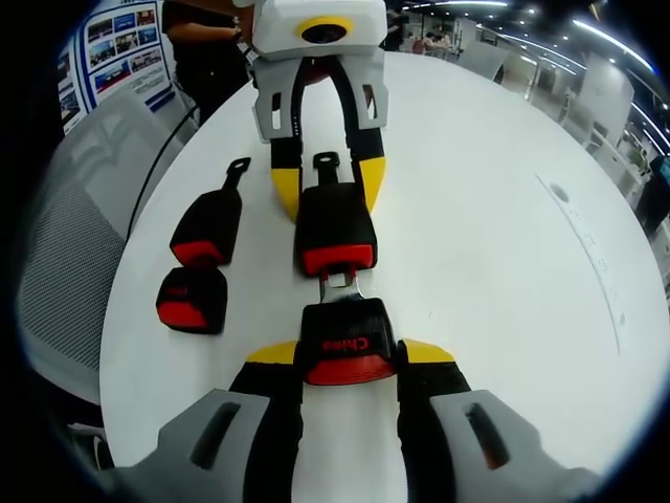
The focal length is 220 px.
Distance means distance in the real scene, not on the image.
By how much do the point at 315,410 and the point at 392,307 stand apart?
0.08 meters

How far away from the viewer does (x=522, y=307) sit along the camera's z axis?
0.13 meters

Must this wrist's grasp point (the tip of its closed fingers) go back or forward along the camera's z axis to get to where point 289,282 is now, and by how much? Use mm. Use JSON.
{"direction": "forward", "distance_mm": 28}

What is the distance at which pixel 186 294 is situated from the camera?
115 millimetres

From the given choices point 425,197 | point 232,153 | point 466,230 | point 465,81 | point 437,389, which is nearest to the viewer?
point 437,389

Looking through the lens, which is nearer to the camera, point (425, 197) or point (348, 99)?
point (348, 99)

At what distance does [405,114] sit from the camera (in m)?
0.31

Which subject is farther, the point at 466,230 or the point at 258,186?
the point at 258,186

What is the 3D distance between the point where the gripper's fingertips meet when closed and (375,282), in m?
0.05

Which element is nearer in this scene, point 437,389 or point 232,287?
point 437,389

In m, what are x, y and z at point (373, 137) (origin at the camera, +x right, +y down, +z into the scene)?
(0.023, -0.081, 0.146)

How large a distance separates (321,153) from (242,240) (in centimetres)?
13.1

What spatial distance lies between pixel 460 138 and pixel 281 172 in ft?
0.90

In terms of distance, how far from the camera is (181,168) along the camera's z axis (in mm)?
267

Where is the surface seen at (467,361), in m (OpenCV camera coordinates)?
(0.082, 0.073, 0.114)

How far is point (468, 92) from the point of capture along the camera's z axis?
0.46 metres

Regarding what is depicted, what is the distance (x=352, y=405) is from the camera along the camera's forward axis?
106mm

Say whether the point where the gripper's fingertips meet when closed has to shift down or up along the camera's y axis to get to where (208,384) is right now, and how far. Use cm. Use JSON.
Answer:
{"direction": "down", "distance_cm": 3.1}

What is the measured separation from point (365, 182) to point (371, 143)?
31 millimetres

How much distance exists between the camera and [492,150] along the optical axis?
254 millimetres

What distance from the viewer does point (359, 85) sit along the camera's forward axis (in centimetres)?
12.6

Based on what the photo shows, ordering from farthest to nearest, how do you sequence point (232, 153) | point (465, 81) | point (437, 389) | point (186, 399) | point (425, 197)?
point (465, 81) > point (232, 153) > point (425, 197) > point (186, 399) > point (437, 389)

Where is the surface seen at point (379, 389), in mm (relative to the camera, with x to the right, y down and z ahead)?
(22, 83, 110)

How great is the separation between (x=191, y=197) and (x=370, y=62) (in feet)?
0.78

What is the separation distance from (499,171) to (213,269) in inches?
13.12

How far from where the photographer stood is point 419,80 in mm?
493

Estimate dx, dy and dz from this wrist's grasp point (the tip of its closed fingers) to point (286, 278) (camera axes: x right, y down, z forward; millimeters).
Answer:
(-44, -41, 30)
